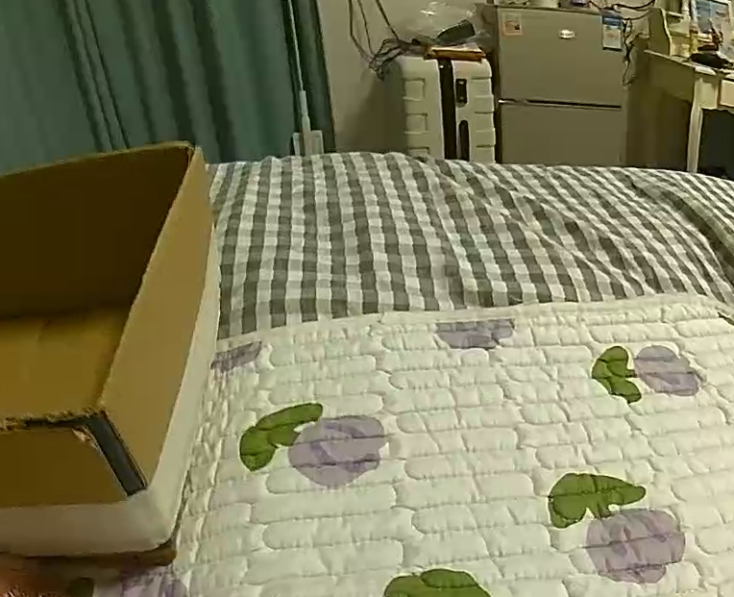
Query: Where along the depth axis is the spot at 347,575, counting from the camera, in inches? Format: JSON
Result: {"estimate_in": 8.5}
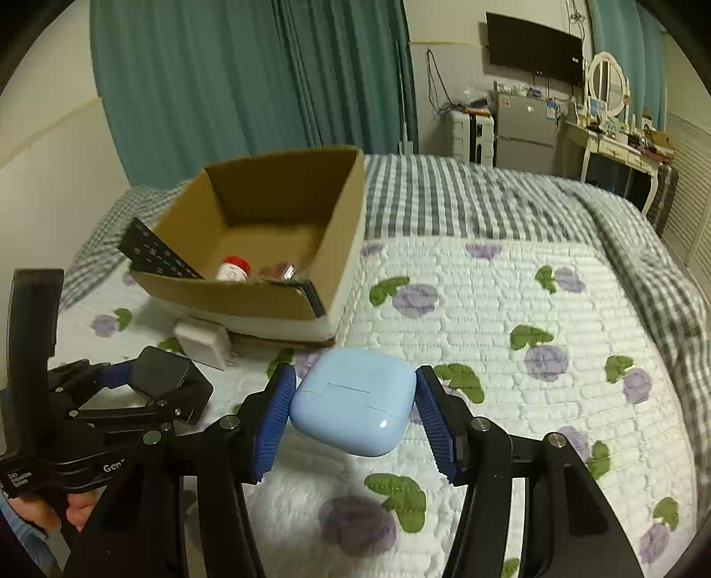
Query: Where along the depth axis is the spot at 426,268, counting from the camera, in inches? Format: JSON
Result: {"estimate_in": 11.7}
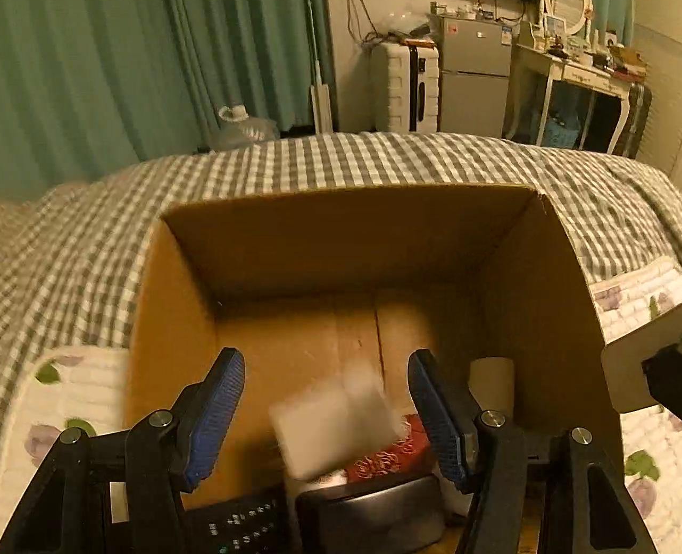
Query: Where along the depth axis is the spot at 119,206, counting from the camera, in inches? Format: JSON
Result: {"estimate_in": 12.9}
